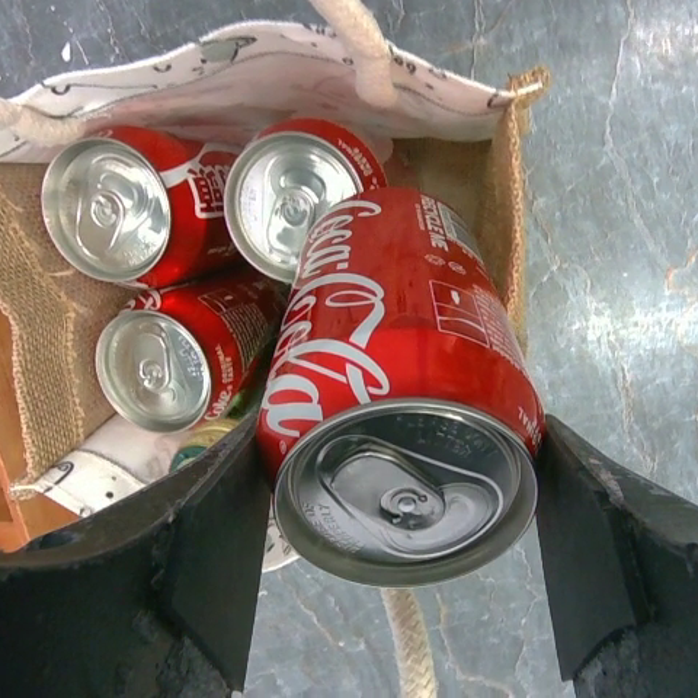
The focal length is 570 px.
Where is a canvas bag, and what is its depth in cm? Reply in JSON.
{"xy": [250, 76], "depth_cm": 18.0}
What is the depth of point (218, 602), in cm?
9.6
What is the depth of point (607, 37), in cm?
27.5
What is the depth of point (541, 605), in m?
0.385
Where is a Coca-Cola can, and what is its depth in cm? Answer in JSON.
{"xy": [399, 432], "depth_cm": 10.8}
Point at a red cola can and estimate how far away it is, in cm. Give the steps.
Position in the image: (176, 355)
Endpoints: (178, 286), (209, 419)
Apparent size = √((209 − 178)² + (419 − 286)²) = 137 px
Actual size ≈ 5.6 cm
Depth = focal length × actual size ÷ apparent size = 570 × 5.6 ÷ 137 = 23.3 cm
